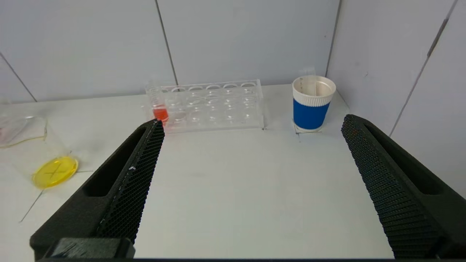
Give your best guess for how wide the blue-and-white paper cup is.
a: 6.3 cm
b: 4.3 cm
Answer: a
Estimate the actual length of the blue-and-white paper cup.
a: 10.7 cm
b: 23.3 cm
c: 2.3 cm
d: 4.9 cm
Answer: a
